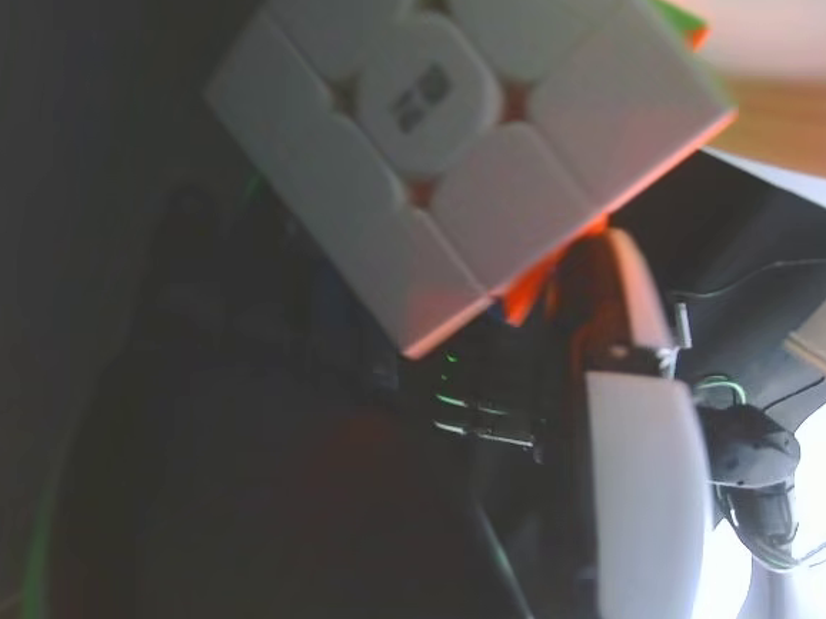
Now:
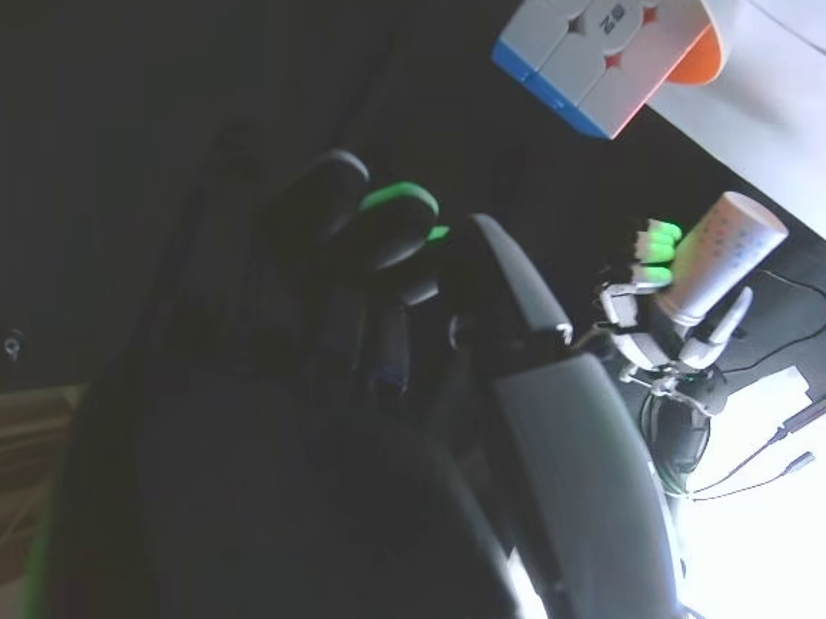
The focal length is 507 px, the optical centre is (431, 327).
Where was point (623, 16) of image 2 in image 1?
moved
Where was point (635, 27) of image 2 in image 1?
moved
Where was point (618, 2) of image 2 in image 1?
moved
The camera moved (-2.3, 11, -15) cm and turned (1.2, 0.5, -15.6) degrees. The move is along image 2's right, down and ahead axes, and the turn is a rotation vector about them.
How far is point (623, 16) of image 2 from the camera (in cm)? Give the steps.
In image 1: it moved, so can't triangulate
Estimated depth ≈ 21.0 cm
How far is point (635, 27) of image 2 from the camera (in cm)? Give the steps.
In image 1: it moved, so can't triangulate
Estimated depth ≈ 21.2 cm
